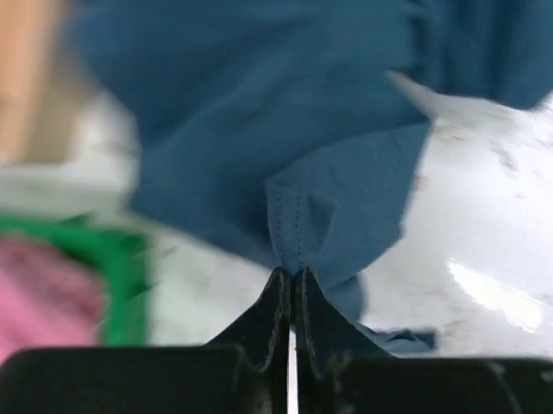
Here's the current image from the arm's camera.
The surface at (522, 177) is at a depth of 24 cm.
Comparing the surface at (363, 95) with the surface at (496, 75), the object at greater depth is the surface at (363, 95).
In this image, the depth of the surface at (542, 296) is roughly 25 cm.
